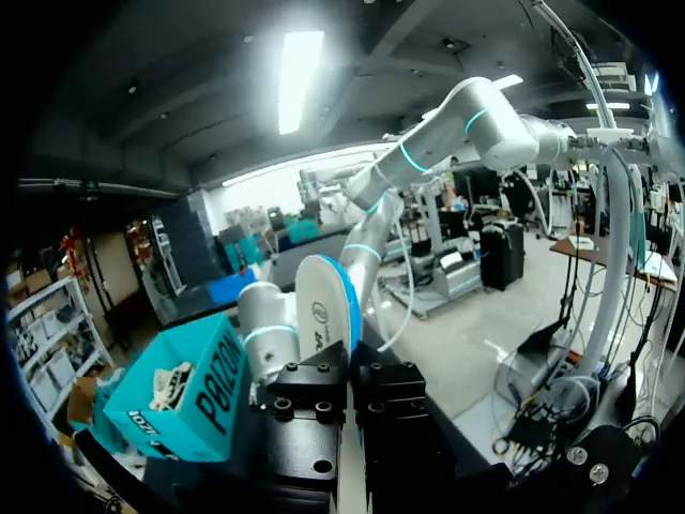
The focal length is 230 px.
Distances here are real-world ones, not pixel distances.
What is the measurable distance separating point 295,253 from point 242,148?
13.609 feet

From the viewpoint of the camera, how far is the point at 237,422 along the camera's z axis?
36.3cm

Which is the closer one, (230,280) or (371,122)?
(230,280)

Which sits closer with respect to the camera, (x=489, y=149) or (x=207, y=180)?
(x=489, y=149)

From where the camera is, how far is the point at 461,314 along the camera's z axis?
5.700 ft

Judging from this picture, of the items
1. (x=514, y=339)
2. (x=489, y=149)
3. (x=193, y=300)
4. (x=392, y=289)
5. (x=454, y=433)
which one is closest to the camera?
(x=454, y=433)

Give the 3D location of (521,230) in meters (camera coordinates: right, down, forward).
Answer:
(1.681, -0.341, 1.771)

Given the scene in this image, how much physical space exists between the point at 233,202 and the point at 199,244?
13.974 ft

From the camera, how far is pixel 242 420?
37.0 cm

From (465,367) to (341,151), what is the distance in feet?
17.312

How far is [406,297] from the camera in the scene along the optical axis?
213.7 centimetres

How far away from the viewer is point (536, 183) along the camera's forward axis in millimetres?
3009

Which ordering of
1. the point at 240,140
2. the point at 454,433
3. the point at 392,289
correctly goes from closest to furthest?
the point at 454,433 < the point at 392,289 < the point at 240,140

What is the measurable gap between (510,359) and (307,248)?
1.841m

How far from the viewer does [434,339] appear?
60.88 inches

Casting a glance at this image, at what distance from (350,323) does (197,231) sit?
1.781 metres

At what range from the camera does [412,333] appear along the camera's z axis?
5.555ft

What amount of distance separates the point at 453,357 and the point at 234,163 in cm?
559.8

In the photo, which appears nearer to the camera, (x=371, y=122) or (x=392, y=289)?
(x=392, y=289)

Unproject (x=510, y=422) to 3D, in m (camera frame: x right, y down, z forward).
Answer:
(0.713, 0.713, 0.643)

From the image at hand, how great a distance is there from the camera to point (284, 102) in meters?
2.032

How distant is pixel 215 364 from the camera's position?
409mm

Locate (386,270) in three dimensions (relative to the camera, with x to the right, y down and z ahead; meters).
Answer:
(0.478, 0.075, 3.128)
